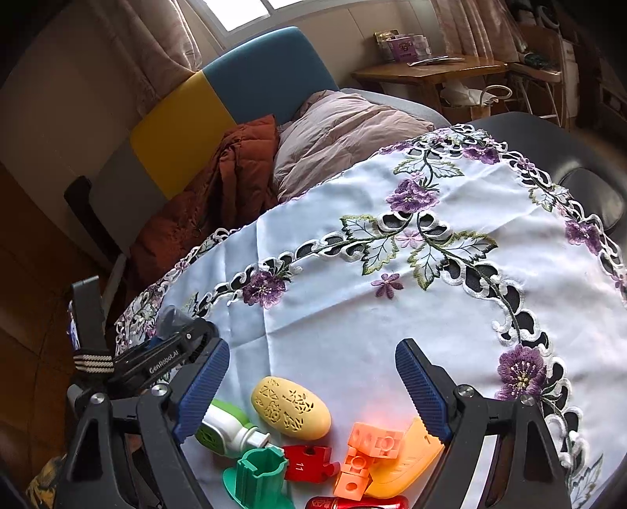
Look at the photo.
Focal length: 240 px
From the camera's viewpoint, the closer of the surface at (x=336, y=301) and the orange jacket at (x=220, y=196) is the surface at (x=336, y=301).
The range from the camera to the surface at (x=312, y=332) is 22.5 centimetres.
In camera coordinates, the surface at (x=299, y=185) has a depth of 46.6 centimetres.
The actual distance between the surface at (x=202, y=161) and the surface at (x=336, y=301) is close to 76.8 centimetres.
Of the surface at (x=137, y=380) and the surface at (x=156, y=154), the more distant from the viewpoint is the surface at (x=156, y=154).
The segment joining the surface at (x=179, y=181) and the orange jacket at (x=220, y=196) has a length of 35.0 centimetres.
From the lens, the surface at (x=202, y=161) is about 72.1 centimetres away.
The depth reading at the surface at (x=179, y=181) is 74.4 centimetres.
